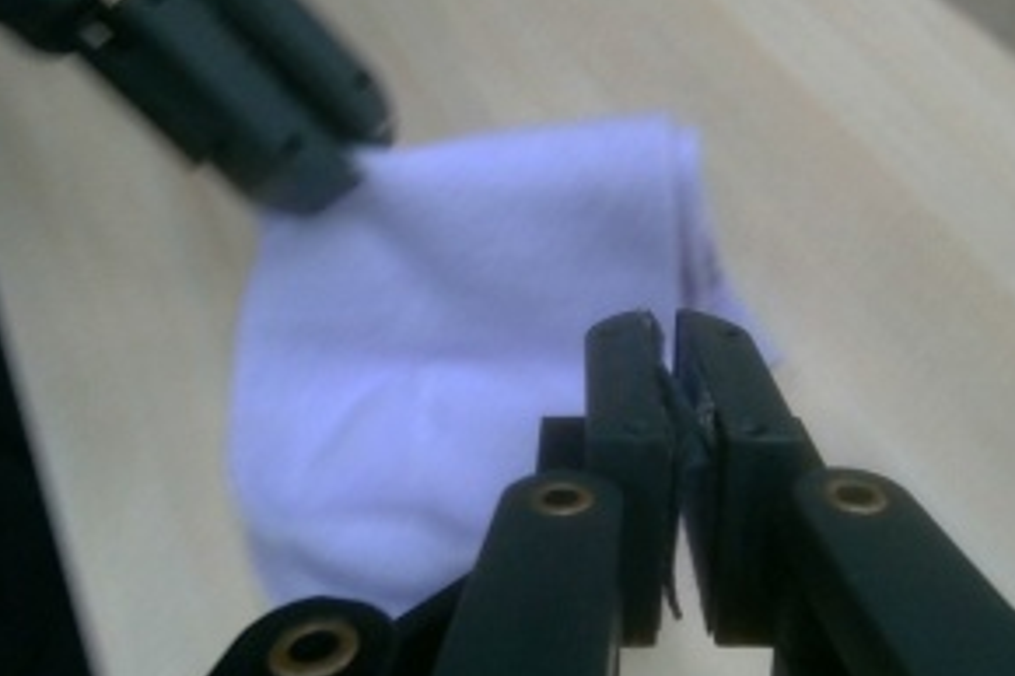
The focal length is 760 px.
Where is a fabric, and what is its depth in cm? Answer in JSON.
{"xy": [428, 295], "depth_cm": 13.3}
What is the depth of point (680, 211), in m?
0.122
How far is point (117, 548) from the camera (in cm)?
14.3
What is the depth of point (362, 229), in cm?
13.0
